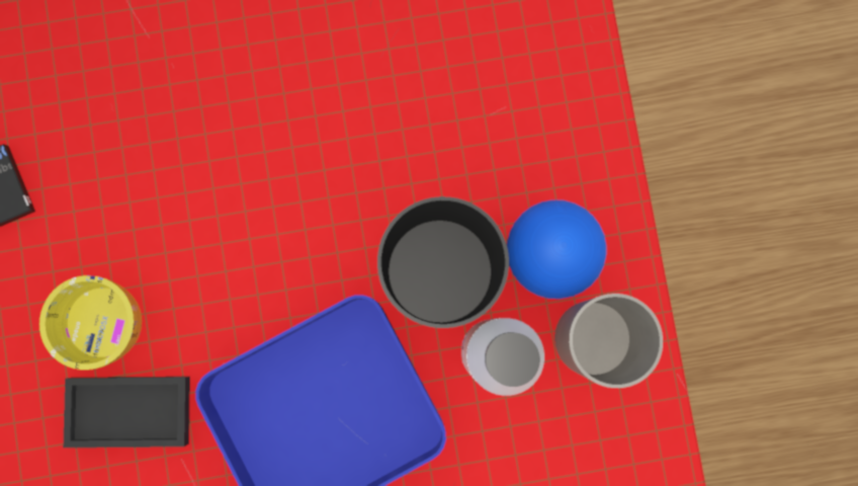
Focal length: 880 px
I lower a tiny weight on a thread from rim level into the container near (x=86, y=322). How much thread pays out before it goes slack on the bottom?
2.9 cm.
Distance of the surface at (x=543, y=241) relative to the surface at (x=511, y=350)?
10.0 cm.
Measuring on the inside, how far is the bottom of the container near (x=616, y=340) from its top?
7.1 cm.
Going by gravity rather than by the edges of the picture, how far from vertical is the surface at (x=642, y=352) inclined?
2°.
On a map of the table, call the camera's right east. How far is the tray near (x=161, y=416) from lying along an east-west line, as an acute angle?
0°.
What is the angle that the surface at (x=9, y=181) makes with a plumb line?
90°.
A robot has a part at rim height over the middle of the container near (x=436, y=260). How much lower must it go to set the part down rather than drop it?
9.6 cm.
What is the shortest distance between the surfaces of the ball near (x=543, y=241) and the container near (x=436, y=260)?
0.7 cm.
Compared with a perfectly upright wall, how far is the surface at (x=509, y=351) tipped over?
90°.
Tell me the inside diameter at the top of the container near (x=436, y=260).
7.4 cm.
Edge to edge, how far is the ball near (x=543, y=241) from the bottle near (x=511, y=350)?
2.4 cm.
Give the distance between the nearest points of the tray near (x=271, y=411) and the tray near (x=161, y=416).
1.2 cm.
